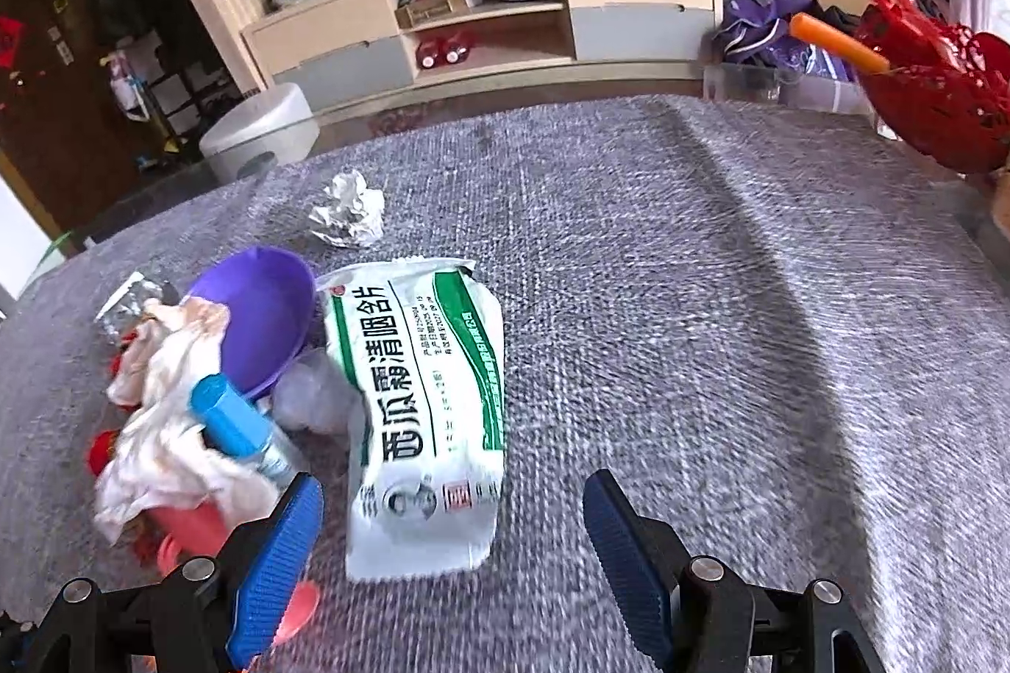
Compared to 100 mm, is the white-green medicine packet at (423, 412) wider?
No.
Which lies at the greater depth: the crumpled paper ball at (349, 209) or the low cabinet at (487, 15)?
The low cabinet.
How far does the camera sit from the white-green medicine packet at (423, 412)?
13.1 cm.
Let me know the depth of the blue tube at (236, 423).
12.7 cm.
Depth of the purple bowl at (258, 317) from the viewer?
18.7 cm.
